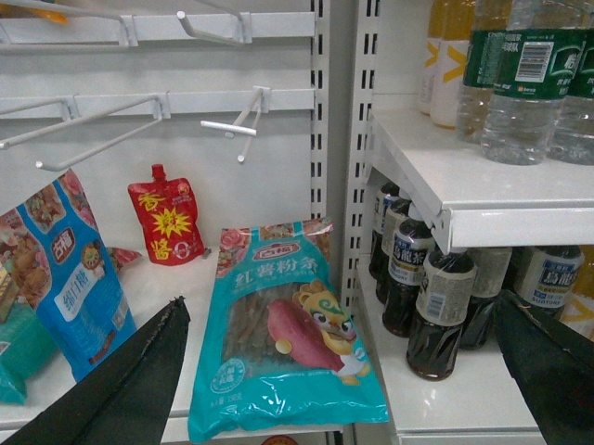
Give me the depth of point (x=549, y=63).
314 millimeters
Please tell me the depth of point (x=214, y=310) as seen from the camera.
516 millimeters
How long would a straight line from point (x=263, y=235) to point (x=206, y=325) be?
223 millimeters
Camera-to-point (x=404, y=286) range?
522 millimeters
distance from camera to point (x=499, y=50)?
365 millimeters
